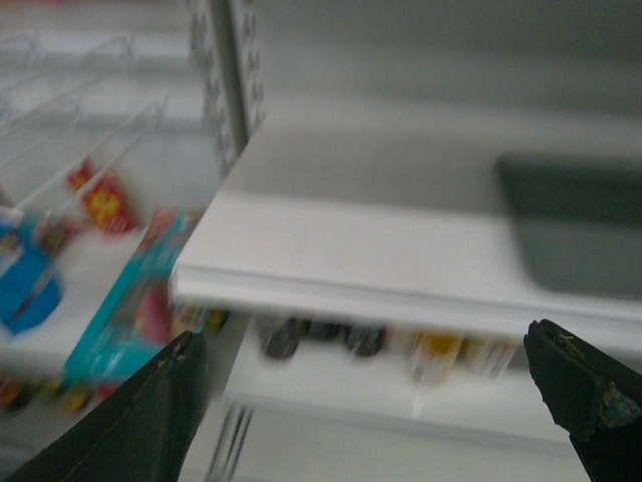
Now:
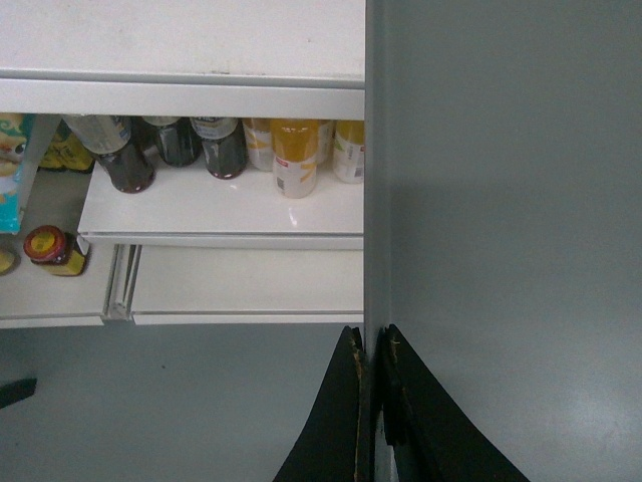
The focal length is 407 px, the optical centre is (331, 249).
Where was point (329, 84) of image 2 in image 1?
[519, 308]
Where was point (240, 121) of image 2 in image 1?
hidden
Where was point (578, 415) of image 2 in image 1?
out of view
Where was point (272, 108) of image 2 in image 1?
[465, 323]
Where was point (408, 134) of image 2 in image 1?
out of view
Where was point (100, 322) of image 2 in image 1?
[200, 481]
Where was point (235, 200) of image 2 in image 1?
[368, 378]
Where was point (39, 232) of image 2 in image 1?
hidden
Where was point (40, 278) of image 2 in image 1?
hidden
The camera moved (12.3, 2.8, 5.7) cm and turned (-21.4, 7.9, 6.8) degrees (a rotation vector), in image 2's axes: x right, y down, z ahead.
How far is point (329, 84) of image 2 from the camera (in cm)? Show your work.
Same point in image 1: (519, 308)
Lens distortion: small
Corrected for the turn = (519, 308) rotated by (21.4, -7.9, -6.8) degrees = (454, 136)
Disparity in x = 454 − 329 = 125 px
Pixels from centre = 454 − 331 = 123 px
Depth = (focal length × move right − pixels from centre × move ahead) ÷ disparity = (407 × 12.3 − 123 × 5.7) ÷ 125 = (5006.1 − 701.1) ÷ 125 = 4305 ÷ 125 = 34.4 cm
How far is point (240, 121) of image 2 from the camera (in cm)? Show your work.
Same point in image 1: hidden, so can't triangulate
Estimated depth ≈ 54.8 cm
